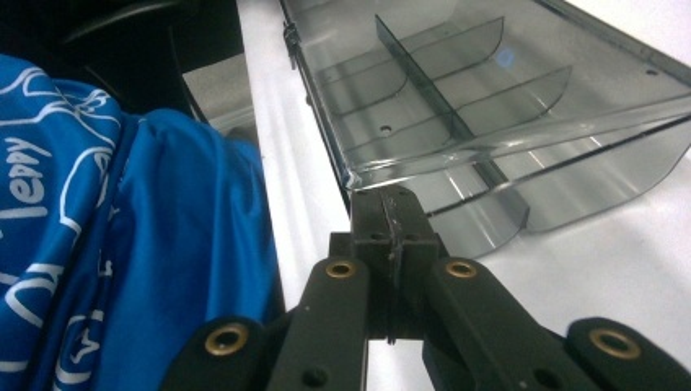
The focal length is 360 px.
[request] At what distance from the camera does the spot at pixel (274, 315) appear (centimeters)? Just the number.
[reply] 20.2
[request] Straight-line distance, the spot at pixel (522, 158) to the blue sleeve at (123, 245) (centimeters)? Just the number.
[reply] 20.7
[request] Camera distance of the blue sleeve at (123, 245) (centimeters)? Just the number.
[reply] 18.4
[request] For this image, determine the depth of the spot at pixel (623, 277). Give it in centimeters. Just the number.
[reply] 12.8
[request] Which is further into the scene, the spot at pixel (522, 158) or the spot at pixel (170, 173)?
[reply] spot at pixel (170, 173)
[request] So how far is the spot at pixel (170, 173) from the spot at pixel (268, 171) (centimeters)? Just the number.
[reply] 6.4
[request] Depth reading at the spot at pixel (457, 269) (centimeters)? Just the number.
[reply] 7.2
